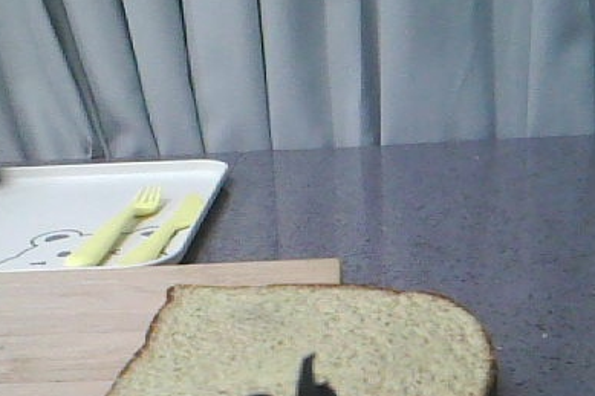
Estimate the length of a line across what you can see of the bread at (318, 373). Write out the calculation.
Actual span ~ 14.1 cm
Edge pixels: (119, 376), (495, 371)
Span in pixels = sqrt((495 - 119)**2 + (376 - 371)**2) = 376 px
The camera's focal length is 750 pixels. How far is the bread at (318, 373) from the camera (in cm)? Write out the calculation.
Depth = focal length * actual span / span in pixels = 750 * 14.1 / 376 = 28.1 cm
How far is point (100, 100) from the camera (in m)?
0.776
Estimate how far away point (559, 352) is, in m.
0.348
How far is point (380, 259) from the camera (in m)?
0.475
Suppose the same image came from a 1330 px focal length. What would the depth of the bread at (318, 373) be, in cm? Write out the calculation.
Depth = focal length * actual span / span in pixels = 1330 * 14.1 / 376 = 49.9 cm
